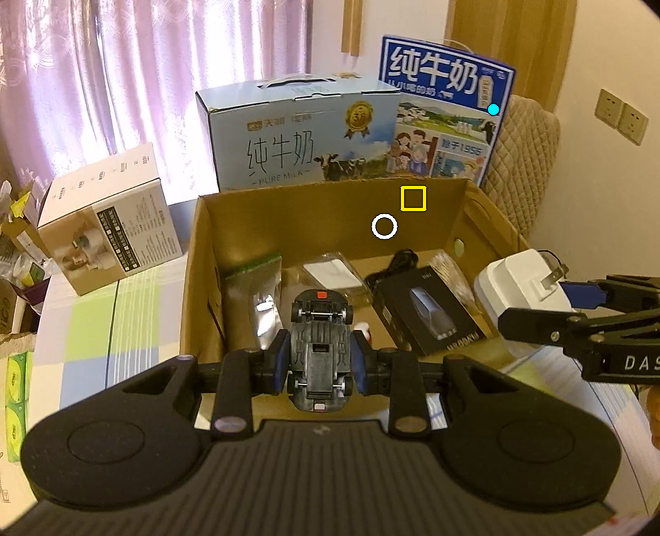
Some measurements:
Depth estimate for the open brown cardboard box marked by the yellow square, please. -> About 0.359 m.
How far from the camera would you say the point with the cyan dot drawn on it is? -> About 0.403 m.
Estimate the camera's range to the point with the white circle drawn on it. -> About 0.381 m.
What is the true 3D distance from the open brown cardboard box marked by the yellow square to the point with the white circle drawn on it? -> About 0.051 m.
